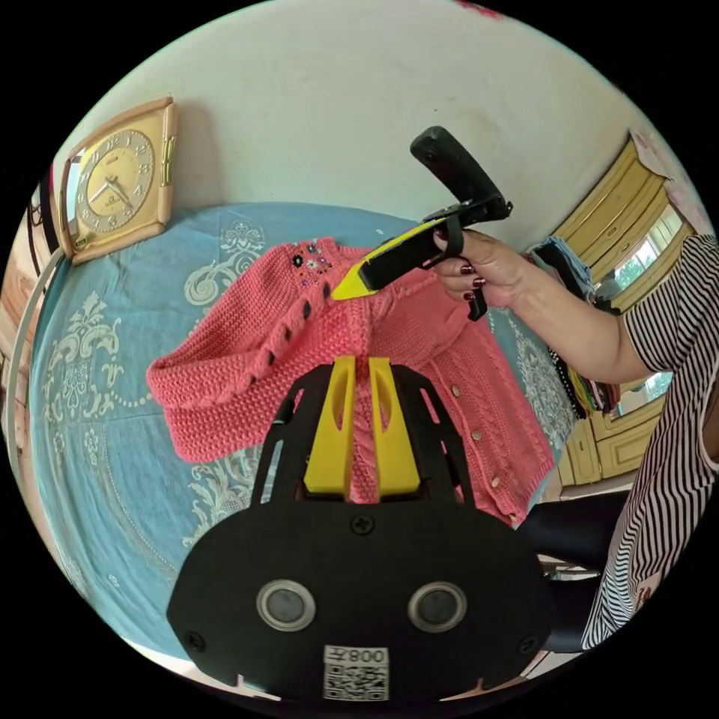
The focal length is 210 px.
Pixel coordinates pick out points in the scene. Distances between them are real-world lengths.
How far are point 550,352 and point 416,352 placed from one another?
0.847 meters

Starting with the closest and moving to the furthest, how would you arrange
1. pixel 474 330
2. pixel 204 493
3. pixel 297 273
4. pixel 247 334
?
1. pixel 204 493
2. pixel 247 334
3. pixel 297 273
4. pixel 474 330

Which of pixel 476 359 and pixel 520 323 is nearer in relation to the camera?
pixel 476 359

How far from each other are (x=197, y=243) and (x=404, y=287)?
53.6cm

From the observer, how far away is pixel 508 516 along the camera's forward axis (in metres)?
0.315

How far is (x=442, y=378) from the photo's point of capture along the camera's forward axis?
0.425 m

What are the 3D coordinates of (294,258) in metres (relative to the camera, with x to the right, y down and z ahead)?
(-0.142, -0.230, 0.405)

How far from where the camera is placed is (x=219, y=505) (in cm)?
21.8

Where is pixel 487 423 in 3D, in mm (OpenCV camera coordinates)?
(285, 129, 414)

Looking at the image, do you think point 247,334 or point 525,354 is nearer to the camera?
point 247,334

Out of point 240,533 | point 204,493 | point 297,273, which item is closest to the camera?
point 240,533

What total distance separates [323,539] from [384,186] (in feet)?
3.003

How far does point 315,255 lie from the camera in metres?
0.442

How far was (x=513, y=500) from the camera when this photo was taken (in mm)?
329

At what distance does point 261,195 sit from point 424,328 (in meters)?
0.649

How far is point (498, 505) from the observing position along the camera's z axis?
0.326 metres

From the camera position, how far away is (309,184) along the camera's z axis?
0.526 m

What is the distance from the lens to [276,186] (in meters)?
0.489

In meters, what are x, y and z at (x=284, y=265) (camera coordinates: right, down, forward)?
(-0.157, -0.206, 0.388)

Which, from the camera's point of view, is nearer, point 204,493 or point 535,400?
point 204,493

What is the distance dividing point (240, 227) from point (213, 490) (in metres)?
0.596

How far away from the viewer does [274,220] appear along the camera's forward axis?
483mm
